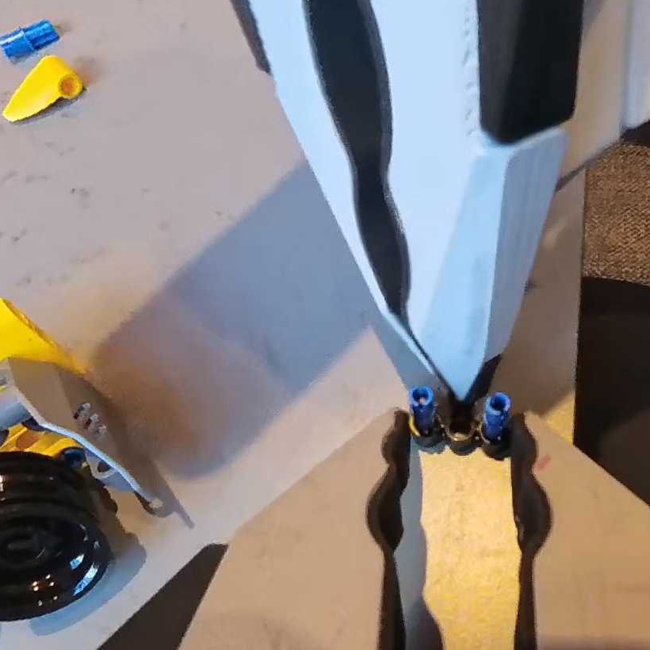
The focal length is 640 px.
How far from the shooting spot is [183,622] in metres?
0.080

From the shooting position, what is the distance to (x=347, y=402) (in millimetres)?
161

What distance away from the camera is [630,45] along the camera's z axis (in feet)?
0.346

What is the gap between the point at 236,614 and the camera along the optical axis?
0.263 ft

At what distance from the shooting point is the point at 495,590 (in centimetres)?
13.1

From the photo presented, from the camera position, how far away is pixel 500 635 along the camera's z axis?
0.414ft

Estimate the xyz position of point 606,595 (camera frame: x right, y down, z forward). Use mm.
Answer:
(37, 35, 73)

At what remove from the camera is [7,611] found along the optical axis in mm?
142

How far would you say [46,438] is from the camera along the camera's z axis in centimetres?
15.8

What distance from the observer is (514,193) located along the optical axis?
0.093m
